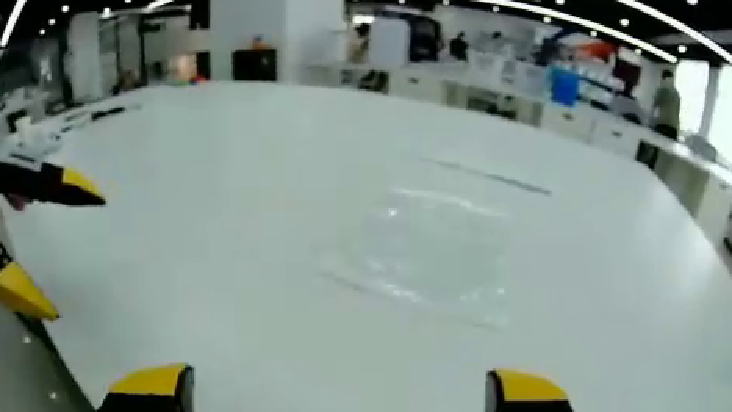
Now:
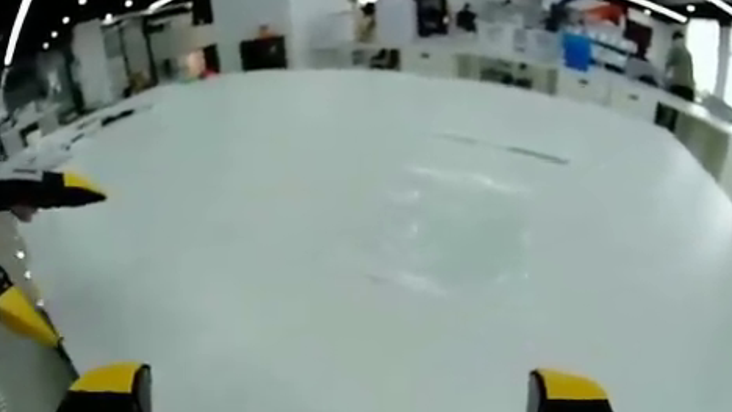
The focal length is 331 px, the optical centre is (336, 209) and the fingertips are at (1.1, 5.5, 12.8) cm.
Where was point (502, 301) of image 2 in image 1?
[478, 317]
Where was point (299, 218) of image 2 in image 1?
[286, 226]
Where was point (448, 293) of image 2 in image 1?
[426, 308]
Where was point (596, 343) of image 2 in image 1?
[566, 359]
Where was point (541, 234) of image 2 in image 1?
[520, 257]
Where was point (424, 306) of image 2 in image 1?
[403, 317]
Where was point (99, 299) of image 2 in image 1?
[87, 294]
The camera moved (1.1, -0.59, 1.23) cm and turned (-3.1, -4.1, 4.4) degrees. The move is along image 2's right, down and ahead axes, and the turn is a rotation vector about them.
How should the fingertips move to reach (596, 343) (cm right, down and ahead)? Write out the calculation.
Same point in image 1: (566, 359)
Lens distortion: too large to triangulate
Depth ≈ 17.5 cm
Right of the camera ≈ 19.5 cm
Down from the camera ≈ 10.0 cm
Offset = (right, down, depth) − fingertips = (19.5, 10.0, 17.5) − (1.1, 5.5, 12.8) = (18.4, 4.5, 4.7) cm
Between the fingers? no
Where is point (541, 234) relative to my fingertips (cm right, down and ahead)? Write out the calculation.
Same point in image 1: (520, 257)
Lens distortion: too large to triangulate
Depth ≈ 29.1 cm
Right of the camera ≈ 21.0 cm
Down from the camera ≈ 2.5 cm
Offset = (right, down, depth) − fingertips = (21.0, 2.5, 29.1) − (1.1, 5.5, 12.8) = (19.9, -3.0, 16.3) cm
Between the fingers? no
